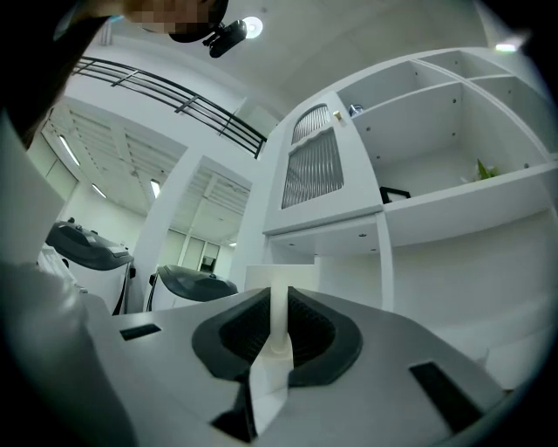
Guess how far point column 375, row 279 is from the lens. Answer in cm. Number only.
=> 34.8
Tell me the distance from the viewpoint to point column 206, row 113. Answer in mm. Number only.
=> 1770
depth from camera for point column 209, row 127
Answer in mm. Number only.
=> 1707
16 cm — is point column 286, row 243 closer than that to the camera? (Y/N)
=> N.
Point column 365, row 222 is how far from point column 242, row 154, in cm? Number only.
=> 198.5
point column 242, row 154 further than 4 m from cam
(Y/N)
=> N.
